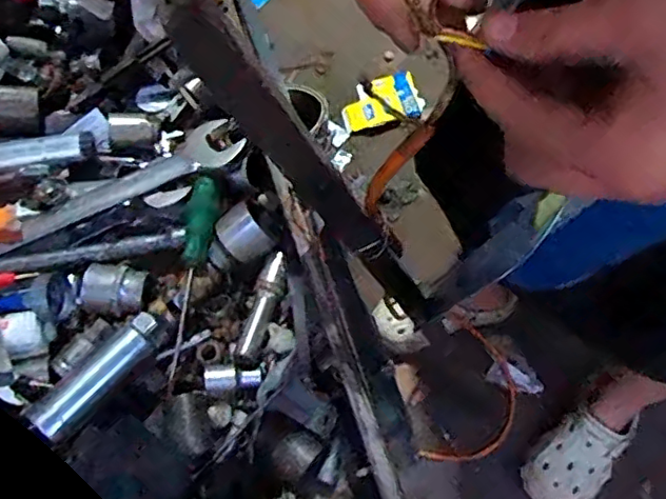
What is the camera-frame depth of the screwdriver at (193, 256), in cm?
41.0
